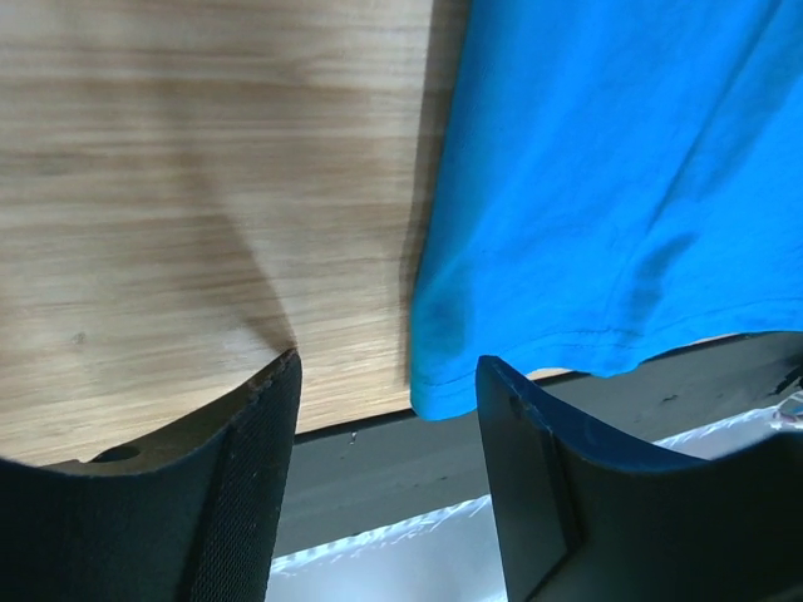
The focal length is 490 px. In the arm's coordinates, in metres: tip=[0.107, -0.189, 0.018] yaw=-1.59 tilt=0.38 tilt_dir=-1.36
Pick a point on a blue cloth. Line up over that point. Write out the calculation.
Blue cloth: pixel (617, 225)
Going straight down, the gripper lands at: (378, 337)
Error right in the picture ≈ 0.074 m
Error up in the picture ≈ 0.029 m
Picture right, in the arm's axes = (cos(yaw), sin(yaw)) = (cos(-1.59), sin(-1.59)) = (-0.019, -1.000)
Picture up, in the arm's axes = (-sin(yaw), cos(yaw)) = (1.000, -0.019)
Move = error right × picture right + error up × picture up = 0.074 × (-0.019, -1.000) + 0.029 × (1.000, -0.019) = (0.028, -0.075) m
Goal = tip + move = (0.107, -0.189) + (0.028, -0.075) = (0.135, -0.264) m
Length of the move = √(0.028² + (-0.075)²) = 0.080 m
Lined up to begin with (within 0.02 m)? 0.080 ≥ 0.02, so no
